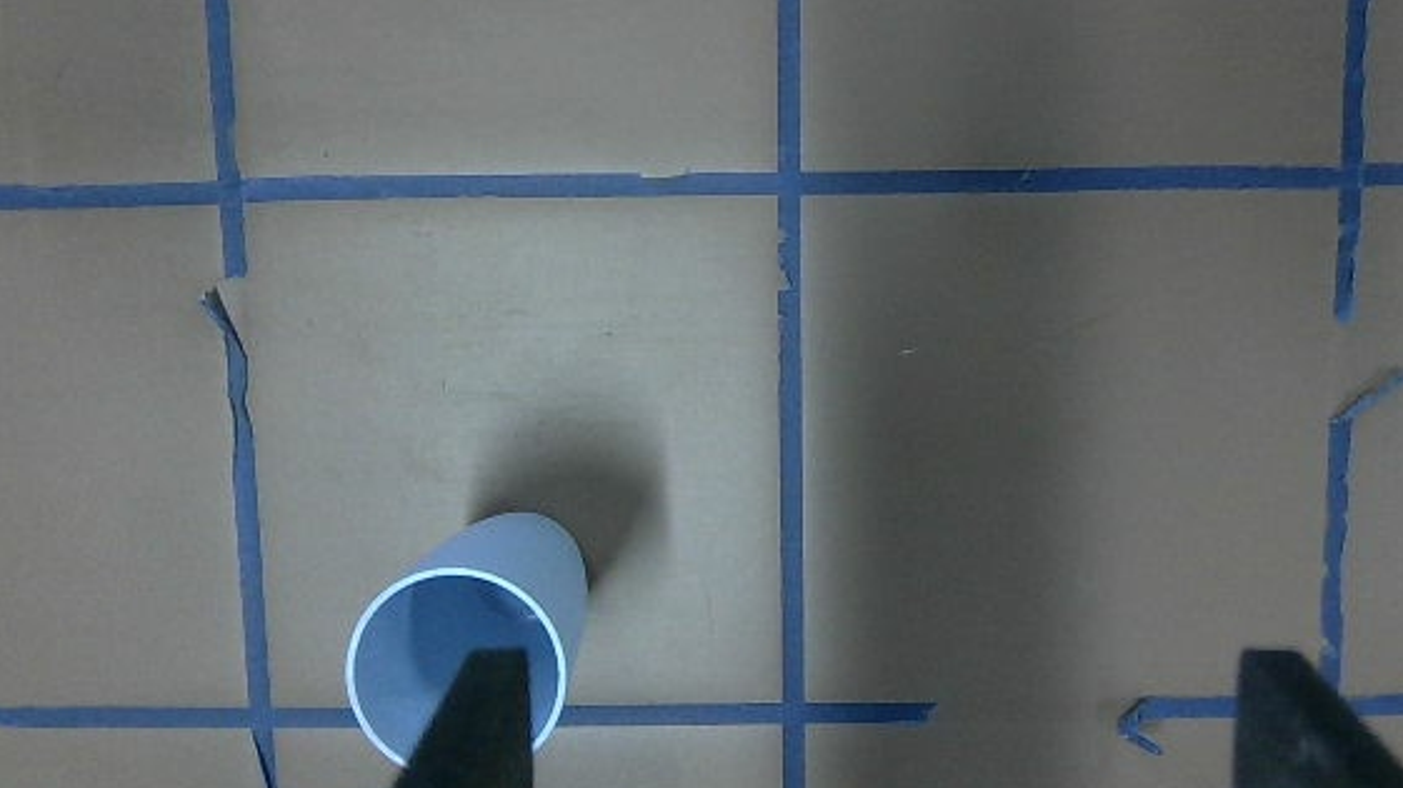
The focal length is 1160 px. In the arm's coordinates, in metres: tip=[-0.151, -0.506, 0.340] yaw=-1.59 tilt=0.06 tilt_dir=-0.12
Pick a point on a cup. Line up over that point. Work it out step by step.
Cup: pixel (436, 614)
Going straight down, the gripper lands at: (815, 348)
Offset right in the picture ≈ -0.159 m
Offset up in the picture ≈ -0.102 m
Picture right, in the arm's axes = (cos(yaw), sin(yaw)) = (cos(-1.59), sin(-1.59)) = (-0.019, -1.000)
Picture up, in the arm's axes = (-sin(yaw), cos(yaw)) = (1.000, -0.019)
Move = offset right × picture right + offset up × picture up = -0.159 × (-0.019, -1.000) + (-0.102) × (1.000, -0.019) = (-0.099, 0.161) m
Target = tip + move = (-0.151, -0.506) + (-0.099, 0.161) = (-0.250, -0.345) m
Distance to move = √((-0.099)² + 0.161²) = 0.189 m
Lined up before moving (within 0.02 m)? 0.189 ≥ 0.02, so no
